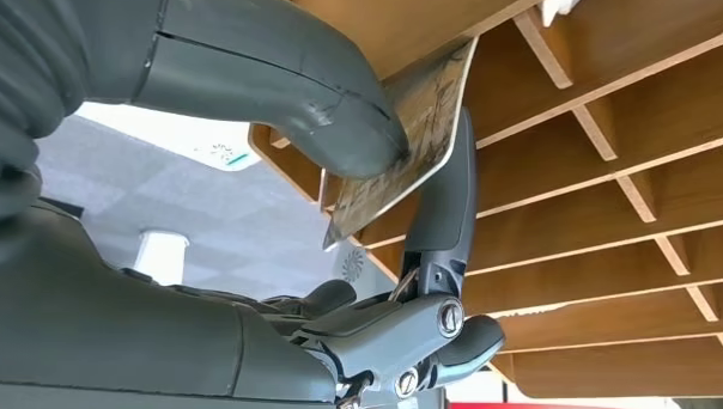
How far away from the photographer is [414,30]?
0.454ft

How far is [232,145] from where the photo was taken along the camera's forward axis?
0.27 metres

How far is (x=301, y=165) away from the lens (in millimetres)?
190

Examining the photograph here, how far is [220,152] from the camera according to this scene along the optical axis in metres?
0.28

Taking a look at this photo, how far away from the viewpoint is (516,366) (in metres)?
0.26

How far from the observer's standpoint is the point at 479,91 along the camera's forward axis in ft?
0.52

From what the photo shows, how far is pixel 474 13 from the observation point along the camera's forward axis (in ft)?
0.40

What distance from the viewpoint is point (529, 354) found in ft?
0.83
